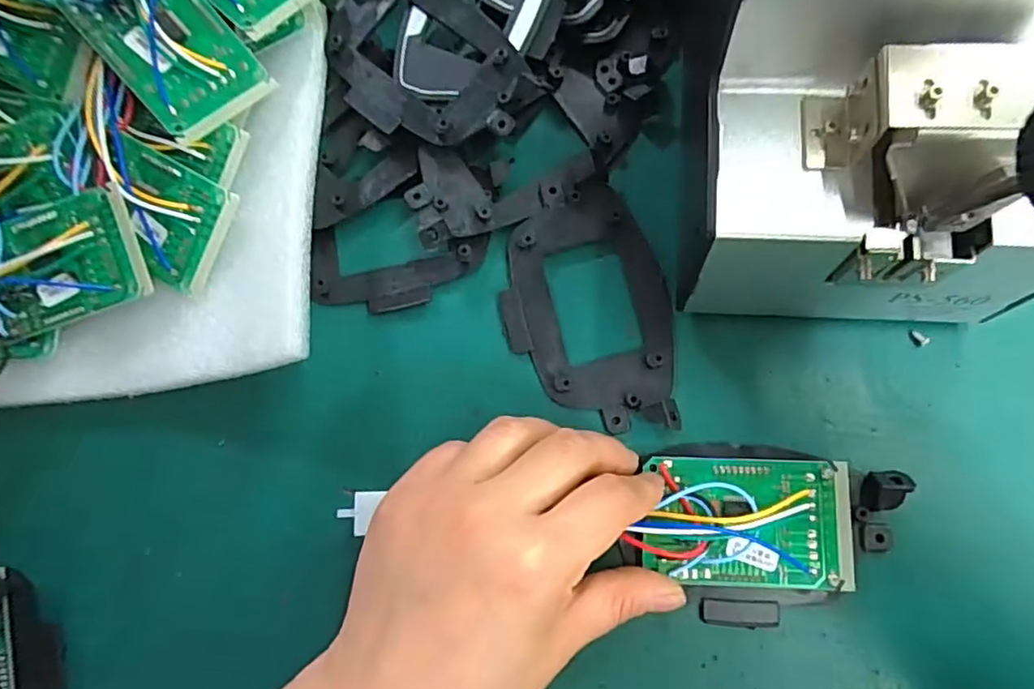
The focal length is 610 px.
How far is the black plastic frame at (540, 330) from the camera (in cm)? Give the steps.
Edge pixels: (605, 182), (605, 428)
Actual size ≈ 10.9 cm
Size in pixels = 428 − 182 = 246 px
Depth = focal length × actual size / size in pixels = 610 × 10.9 / 246 = 27.0 cm
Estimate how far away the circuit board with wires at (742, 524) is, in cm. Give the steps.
Edge pixels: (628, 529), (852, 536)
Actual size ≈ 8.8 cm
Size in pixels = √((852 − 628)² + (536 − 529)²) = 224 px
Depth = focal length × actual size / size in pixels = 610 × 8.8 / 224 = 24.0 cm
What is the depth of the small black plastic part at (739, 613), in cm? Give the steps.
Edge pixels: (698, 612), (780, 615)
Actual size ≈ 3.2 cm
Size in pixels = √((780 − 698)² + (615 − 612)²) = 82 px
Depth = focal length × actual size / size in pixels = 610 × 3.2 / 82 = 23.8 cm
